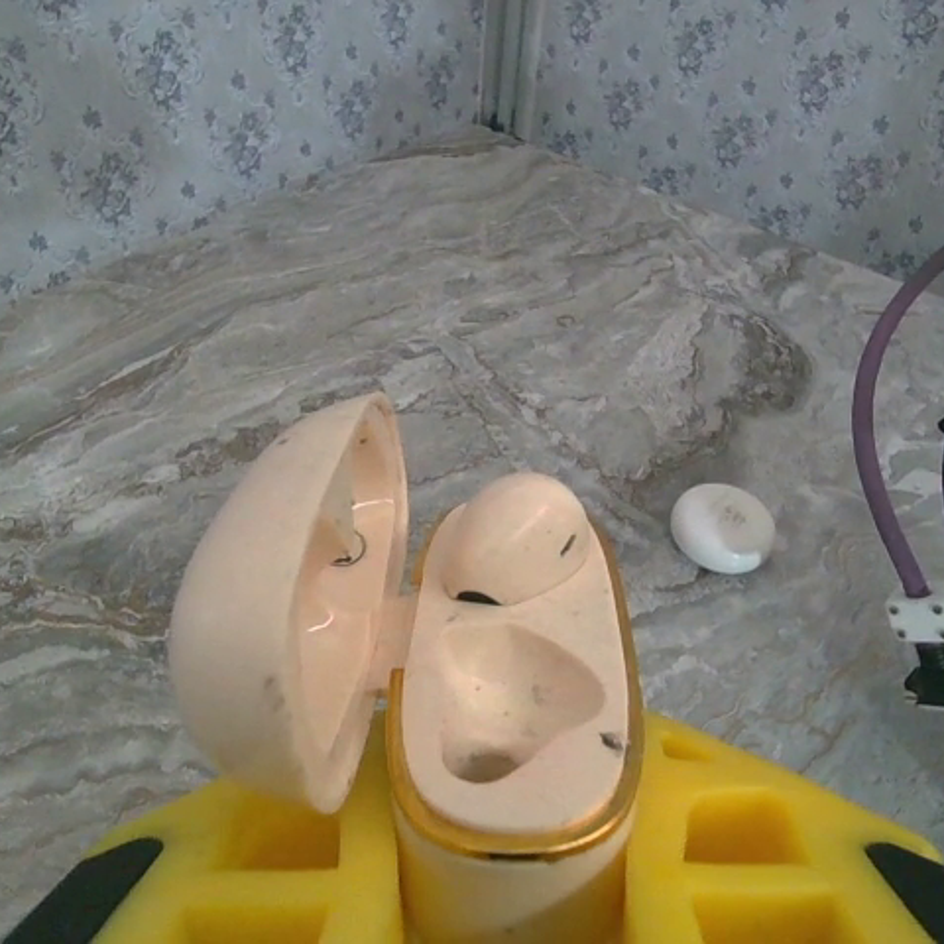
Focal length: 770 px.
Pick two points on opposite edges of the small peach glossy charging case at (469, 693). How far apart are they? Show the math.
Physical size ≈ 4.3 cm
Opposite edges: (232, 494), (628, 827)
Size in pixels = √((628 − 232)² + (827 − 494)²) = 517 px
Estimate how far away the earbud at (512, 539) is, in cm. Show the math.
Physical size ≈ 1.7 cm
Opposite edges: (441, 576), (582, 505)
Size in pixels = √((582 − 441)² + (576 − 505)²) = 158 px
Depth = focal length × physical size / size in pixels = 770 × 1.7 / 158 = 8.3 cm
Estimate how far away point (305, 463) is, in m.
0.072
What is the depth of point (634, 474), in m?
0.410
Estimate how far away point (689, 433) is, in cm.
43.9
